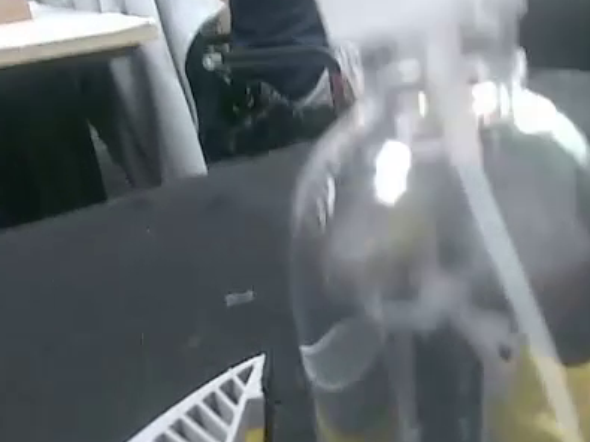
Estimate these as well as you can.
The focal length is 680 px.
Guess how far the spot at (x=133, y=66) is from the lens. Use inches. 65 inches
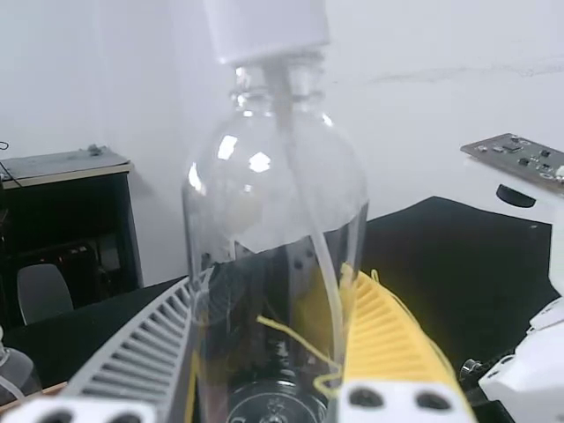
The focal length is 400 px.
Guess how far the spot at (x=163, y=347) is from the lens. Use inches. 4 inches
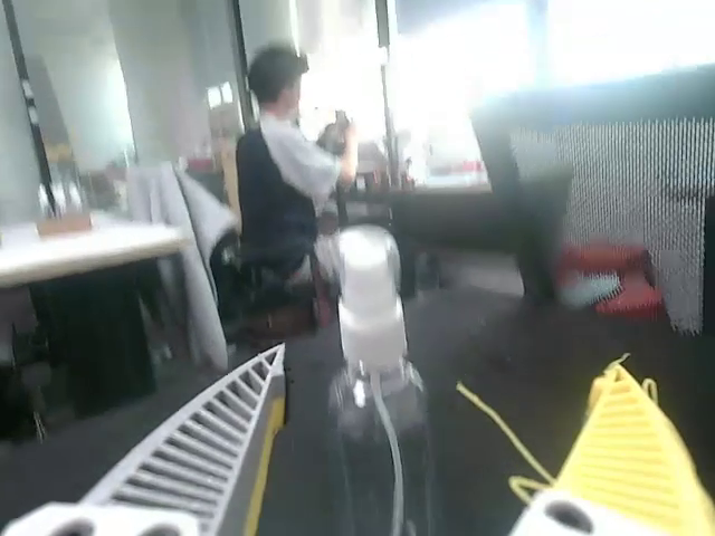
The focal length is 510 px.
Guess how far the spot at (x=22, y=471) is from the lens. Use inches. 14 inches
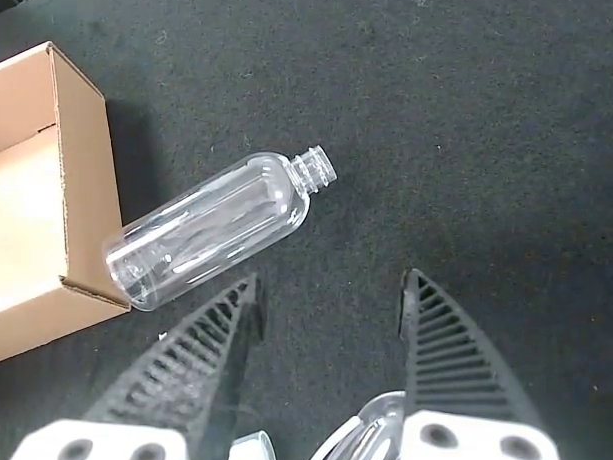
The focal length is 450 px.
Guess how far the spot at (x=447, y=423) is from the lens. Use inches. 3 inches
